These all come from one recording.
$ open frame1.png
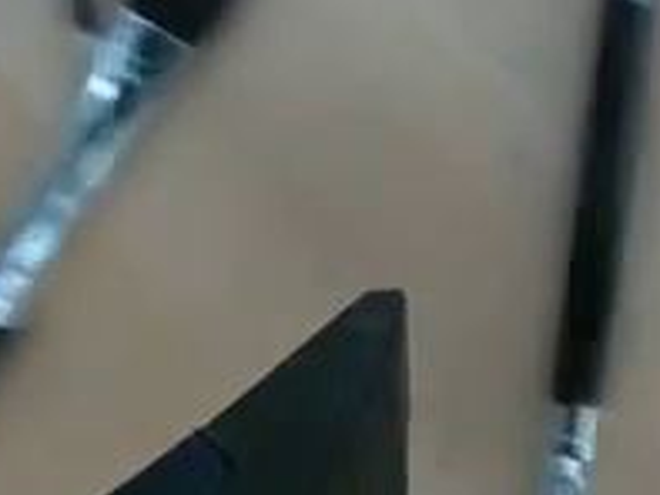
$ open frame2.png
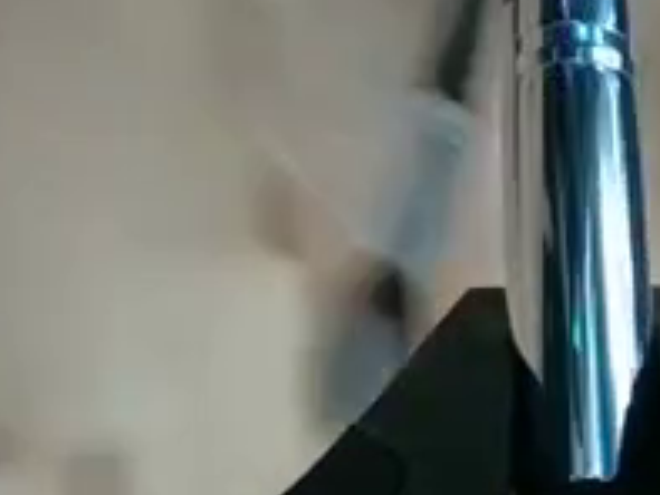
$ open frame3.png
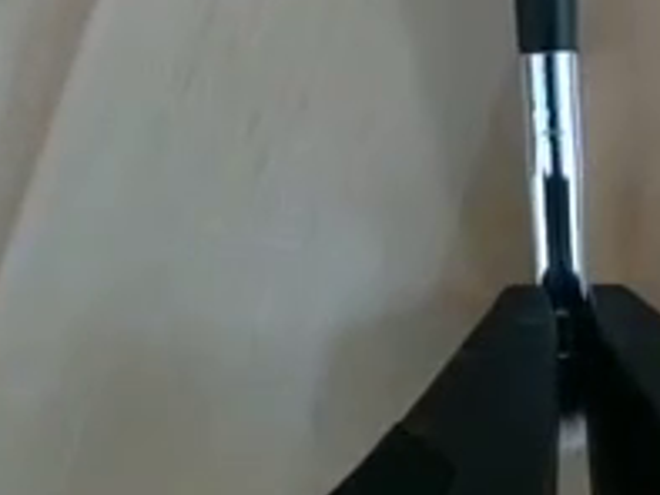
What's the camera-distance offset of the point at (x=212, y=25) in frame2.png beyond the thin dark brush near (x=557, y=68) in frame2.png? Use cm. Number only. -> 16.7
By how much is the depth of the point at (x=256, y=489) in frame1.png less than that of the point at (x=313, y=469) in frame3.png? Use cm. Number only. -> 3.8
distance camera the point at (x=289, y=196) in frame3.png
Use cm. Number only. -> 10.6
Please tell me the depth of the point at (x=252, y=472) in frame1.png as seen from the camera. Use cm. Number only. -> 7.0
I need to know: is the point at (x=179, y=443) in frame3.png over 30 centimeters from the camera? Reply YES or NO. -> NO
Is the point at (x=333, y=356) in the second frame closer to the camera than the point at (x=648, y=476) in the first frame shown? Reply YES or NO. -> NO
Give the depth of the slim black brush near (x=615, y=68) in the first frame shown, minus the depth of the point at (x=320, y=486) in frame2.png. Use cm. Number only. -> 4.9
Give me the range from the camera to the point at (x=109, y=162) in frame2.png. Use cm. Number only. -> 26.4
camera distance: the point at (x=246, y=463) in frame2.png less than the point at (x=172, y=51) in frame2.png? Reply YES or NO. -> NO
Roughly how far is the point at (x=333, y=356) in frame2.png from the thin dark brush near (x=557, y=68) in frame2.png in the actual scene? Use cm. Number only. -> 21.6
